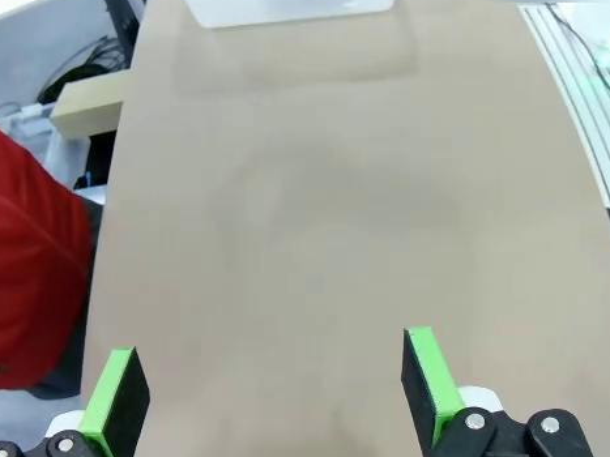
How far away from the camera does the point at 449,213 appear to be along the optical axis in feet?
1.637

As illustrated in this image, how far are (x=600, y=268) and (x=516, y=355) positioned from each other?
144mm

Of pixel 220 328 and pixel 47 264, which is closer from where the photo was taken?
pixel 220 328

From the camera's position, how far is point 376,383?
43.1 centimetres

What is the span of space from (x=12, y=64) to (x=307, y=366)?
2.456 m

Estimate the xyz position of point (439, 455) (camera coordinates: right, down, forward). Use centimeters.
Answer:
(2.7, 4.4, 8.4)

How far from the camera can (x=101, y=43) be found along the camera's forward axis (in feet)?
6.652

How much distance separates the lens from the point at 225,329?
0.466 meters

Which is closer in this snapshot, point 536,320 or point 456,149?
point 536,320

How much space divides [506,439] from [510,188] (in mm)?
463

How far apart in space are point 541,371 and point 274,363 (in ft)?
0.871

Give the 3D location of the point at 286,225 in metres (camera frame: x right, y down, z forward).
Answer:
(-0.019, -0.003, 0.510)

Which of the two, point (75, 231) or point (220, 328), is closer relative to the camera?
point (220, 328)

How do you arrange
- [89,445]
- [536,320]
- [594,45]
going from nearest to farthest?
[89,445], [536,320], [594,45]

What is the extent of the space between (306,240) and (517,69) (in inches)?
14.83

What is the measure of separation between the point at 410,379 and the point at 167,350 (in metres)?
0.380

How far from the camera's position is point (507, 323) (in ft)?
1.449

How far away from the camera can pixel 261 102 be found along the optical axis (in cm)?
58.6

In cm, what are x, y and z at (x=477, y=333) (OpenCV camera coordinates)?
(17.1, 10.3, 44.1)

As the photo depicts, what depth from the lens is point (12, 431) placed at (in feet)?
4.271

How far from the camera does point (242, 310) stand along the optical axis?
0.473m

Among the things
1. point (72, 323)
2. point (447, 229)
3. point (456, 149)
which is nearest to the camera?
point (447, 229)

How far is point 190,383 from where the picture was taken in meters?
0.444
